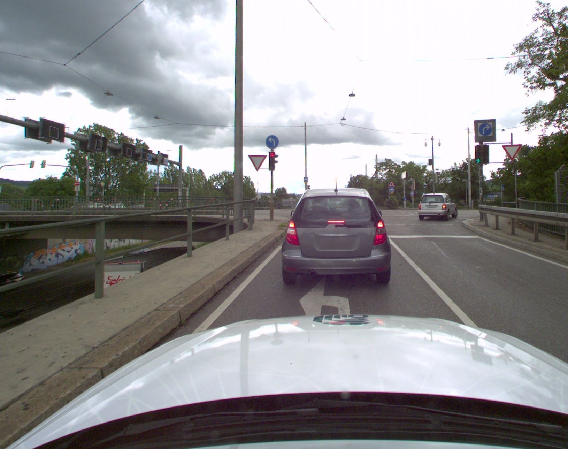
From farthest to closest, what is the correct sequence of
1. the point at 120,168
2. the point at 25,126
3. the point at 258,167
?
the point at 120,168 → the point at 25,126 → the point at 258,167

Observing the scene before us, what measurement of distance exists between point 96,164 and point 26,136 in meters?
58.5

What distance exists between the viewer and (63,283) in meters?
36.1

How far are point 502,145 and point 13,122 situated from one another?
88.7ft

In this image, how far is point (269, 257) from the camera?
7.85 m

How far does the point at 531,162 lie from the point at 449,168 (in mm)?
43321

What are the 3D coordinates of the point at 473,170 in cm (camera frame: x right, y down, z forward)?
(2749, -751, 4462)

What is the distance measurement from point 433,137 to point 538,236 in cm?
2098

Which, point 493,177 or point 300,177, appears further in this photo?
point 493,177

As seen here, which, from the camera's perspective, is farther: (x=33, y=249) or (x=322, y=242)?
(x=33, y=249)

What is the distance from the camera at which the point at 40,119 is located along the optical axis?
2361cm

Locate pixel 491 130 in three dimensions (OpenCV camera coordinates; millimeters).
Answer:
(9325, -4097, 13534)

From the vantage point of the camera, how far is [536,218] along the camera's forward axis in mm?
8081

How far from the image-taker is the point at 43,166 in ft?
164

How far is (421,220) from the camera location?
55.2ft

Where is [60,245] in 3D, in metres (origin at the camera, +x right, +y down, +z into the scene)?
(-27.15, 2.25, 47.61)

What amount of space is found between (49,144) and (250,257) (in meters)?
24.5

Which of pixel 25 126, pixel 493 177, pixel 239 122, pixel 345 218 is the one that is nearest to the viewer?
pixel 345 218

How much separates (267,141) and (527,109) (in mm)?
14687

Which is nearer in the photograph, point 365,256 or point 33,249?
point 365,256

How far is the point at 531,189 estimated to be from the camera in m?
13.2

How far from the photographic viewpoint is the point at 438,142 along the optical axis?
27.0 metres

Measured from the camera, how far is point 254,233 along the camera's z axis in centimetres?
1105
